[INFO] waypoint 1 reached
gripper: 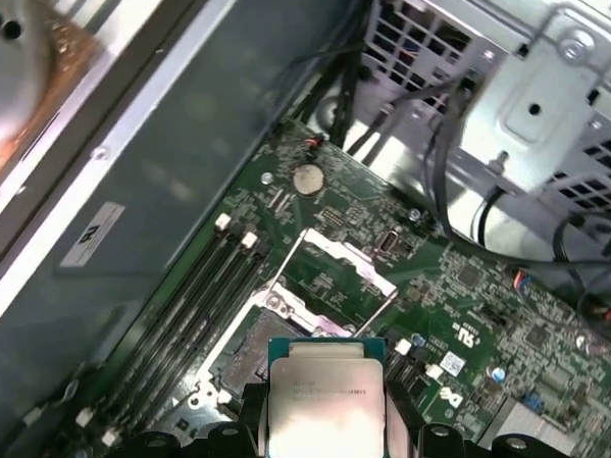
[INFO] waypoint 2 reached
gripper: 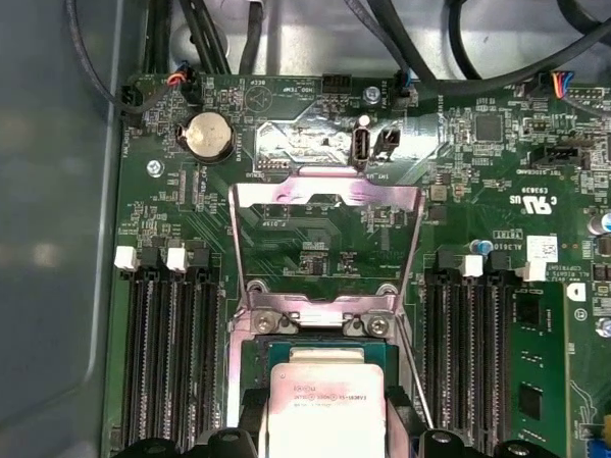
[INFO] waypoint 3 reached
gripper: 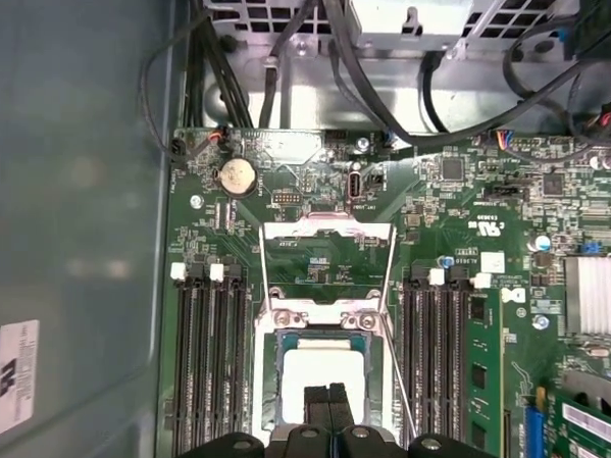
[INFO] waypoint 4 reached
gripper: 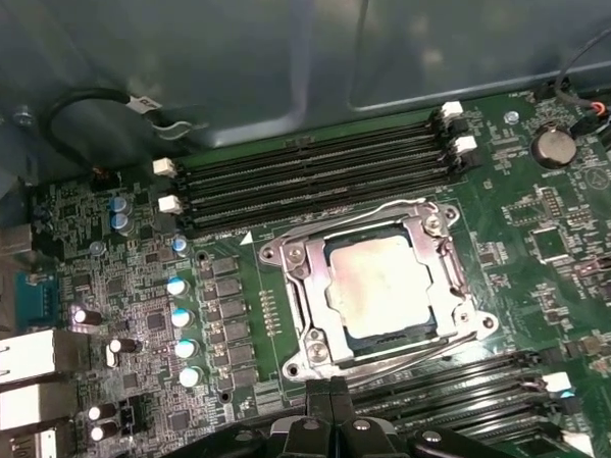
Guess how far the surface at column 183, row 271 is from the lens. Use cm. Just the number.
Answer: 19.6
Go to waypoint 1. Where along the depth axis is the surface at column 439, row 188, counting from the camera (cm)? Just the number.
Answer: 22.2
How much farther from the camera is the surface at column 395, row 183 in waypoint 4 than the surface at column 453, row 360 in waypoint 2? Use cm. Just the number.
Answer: 4.2
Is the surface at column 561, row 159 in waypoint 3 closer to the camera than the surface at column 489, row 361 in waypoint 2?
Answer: no
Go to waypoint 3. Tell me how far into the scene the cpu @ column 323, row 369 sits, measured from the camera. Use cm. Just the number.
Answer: 21.3
